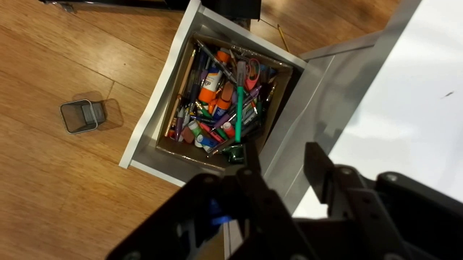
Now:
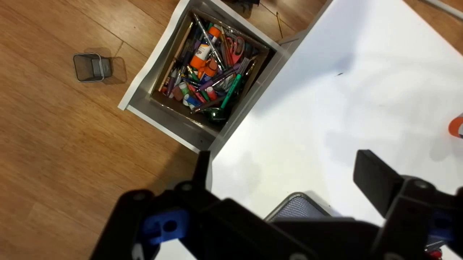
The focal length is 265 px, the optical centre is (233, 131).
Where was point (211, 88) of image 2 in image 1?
[228, 123]
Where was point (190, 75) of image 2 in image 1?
[200, 111]
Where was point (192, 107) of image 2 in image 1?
[207, 148]
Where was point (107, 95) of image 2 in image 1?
[103, 142]
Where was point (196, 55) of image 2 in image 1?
[205, 86]
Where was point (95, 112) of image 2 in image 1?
[92, 163]
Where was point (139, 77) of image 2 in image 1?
[141, 124]
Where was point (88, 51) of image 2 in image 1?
[76, 98]
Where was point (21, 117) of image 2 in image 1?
[10, 182]
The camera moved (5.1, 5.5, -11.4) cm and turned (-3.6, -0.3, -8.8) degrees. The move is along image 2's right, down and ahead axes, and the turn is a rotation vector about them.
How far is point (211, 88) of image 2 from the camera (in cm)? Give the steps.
In image 1: (228, 123)
Lens distortion: small
With the camera's turn undone = (228, 123) rotated by (3.6, 0.3, 8.8) degrees = (232, 106)
Disparity in x = 232 − 211 = 21 px
Pixels from centre = 232 − 233 = -1 px
Depth = (focal length × move right − pixels from centre × move ahead) / disparity = (265 × 5.1 − (-1) × (-11.4)) / 21 = (1351.5 − 11.4) / 21 = 1340.1 / 21 = 63.8 cm
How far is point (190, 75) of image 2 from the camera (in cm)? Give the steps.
In image 1: (200, 111)
Lens distortion: small
With the camera's turn undone = (200, 111) rotated by (3.6, 0.3, 8.8) degrees = (206, 89)
Disparity in x = 206 − 190 = 16 px
Pixels from centre = 206 − 233 = -27 px
Depth = (focal length × move right − pixels from centre × move ahead) / disparity = (265 × 5.1 − (-27) × (-11.4)) / 16 = (1351.5 − 307.8) / 16 = 1043.7 / 16 = 65.2 cm
